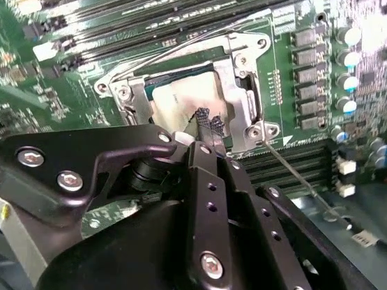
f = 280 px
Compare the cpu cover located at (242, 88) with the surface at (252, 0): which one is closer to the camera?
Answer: The surface at (252, 0) is closer to the camera.
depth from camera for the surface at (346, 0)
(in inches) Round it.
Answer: 6 inches.
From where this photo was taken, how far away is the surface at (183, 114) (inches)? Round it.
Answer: 6 inches from the camera.
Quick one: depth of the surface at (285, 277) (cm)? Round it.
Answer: Its depth is about 7 centimeters.
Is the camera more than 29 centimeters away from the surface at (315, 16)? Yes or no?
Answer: No
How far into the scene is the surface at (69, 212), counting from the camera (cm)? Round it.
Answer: 7 centimeters.
